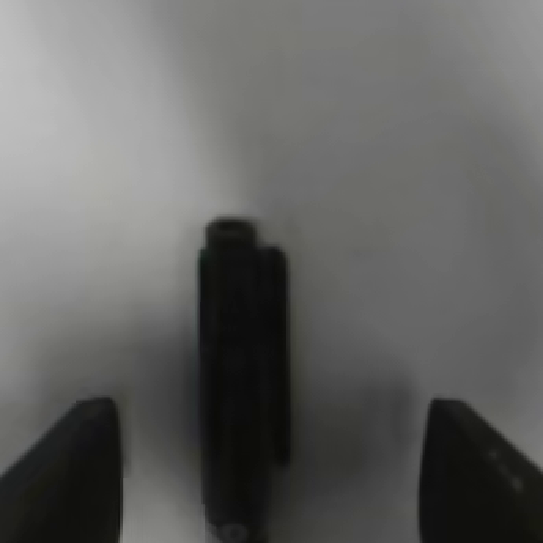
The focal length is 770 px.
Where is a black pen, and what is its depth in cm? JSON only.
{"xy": [243, 273], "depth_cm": 11.0}
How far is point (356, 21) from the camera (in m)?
0.107
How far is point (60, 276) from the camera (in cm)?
11.9
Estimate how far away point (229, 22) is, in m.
0.107
